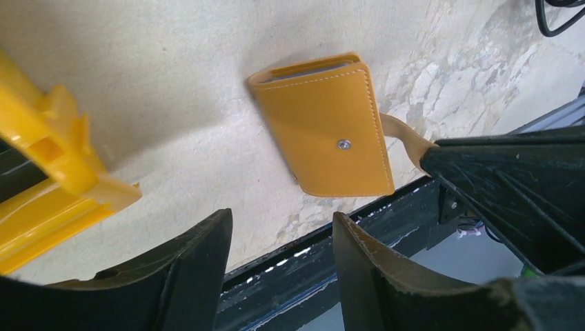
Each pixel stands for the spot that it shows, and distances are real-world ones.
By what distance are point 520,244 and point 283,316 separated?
0.795ft

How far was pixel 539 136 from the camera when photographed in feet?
0.46

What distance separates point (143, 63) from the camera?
0.529ft

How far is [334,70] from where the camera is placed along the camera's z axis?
16.1 cm

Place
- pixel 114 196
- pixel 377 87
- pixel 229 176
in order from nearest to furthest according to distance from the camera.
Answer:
pixel 114 196 → pixel 229 176 → pixel 377 87

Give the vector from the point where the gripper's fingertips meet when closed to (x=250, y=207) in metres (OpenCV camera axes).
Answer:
(-0.030, 0.008, 0.093)

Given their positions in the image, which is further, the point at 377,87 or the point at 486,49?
the point at 486,49

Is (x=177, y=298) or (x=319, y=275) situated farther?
(x=319, y=275)

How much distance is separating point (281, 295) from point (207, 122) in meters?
0.20

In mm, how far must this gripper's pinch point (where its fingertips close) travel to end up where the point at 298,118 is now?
70

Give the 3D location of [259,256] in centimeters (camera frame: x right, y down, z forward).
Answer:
(-3.4, 8.1, 27.1)

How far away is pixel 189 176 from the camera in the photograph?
0.20m

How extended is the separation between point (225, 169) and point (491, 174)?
0.16 metres

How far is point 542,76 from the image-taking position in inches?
15.85

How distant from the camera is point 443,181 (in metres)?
0.16

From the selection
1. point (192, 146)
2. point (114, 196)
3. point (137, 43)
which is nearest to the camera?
point (114, 196)

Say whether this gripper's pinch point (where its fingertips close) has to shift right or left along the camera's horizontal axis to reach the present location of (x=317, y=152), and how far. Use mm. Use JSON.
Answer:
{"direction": "right", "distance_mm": 22}

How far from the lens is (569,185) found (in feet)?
0.42

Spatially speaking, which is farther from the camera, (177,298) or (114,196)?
(114,196)

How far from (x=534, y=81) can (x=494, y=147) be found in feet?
1.17

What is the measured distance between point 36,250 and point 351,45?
0.23 m

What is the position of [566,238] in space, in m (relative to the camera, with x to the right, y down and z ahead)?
(0.122, 0.032, 0.133)

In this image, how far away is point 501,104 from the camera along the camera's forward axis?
377 millimetres

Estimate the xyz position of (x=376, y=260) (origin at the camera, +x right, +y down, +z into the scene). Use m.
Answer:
(0.023, 0.026, 0.085)

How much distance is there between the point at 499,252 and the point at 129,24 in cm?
71.9

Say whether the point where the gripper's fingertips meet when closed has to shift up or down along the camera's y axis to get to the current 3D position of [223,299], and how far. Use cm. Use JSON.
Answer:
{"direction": "down", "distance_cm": 9.4}

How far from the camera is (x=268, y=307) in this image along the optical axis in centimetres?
30.0
